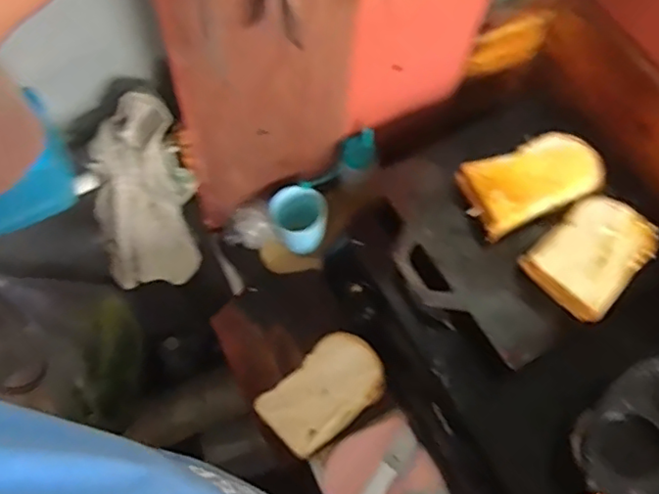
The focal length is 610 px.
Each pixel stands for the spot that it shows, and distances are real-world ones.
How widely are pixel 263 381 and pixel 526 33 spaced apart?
0.614 metres

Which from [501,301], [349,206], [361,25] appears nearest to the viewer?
[361,25]

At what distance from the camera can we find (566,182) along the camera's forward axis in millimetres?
765

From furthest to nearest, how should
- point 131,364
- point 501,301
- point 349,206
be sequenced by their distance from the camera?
point 131,364 > point 349,206 > point 501,301

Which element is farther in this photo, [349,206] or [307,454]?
[349,206]

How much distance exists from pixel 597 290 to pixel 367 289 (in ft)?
0.920

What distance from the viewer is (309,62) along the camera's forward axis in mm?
704

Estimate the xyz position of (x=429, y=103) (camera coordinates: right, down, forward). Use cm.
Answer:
(14.2, -20.7, 87.0)

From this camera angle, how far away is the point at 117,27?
0.685 meters

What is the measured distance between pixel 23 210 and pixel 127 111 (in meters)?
0.186

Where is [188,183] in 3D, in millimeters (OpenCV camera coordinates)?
(-184, -83, 781)

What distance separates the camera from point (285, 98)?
743mm

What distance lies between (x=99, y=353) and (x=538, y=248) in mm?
767

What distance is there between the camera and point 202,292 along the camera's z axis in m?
1.444

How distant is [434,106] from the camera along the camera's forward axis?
874 mm

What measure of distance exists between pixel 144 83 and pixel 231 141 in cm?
14.3

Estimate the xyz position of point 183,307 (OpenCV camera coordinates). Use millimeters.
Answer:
(-349, 144, 1445)

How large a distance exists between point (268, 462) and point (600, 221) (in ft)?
2.667

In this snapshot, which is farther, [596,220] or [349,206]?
[349,206]

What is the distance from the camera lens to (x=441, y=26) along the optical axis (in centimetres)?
75.0

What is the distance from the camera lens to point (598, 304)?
69.7cm

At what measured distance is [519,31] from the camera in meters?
0.862
